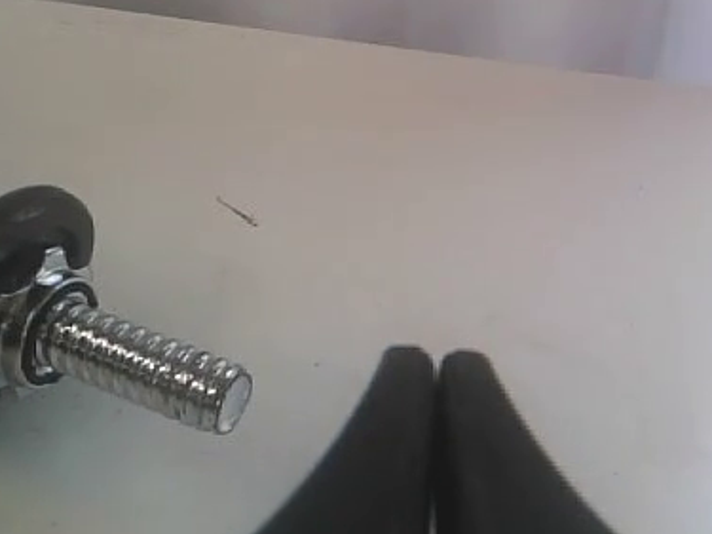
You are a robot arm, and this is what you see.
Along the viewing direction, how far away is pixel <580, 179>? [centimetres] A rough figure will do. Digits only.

55

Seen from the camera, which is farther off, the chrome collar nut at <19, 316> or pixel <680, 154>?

pixel <680, 154>

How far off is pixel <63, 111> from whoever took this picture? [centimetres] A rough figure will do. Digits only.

58

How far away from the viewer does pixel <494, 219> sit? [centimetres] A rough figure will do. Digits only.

51

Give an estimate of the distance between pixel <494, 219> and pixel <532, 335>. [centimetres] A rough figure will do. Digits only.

10

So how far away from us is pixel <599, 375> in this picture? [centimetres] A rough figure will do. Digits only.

41

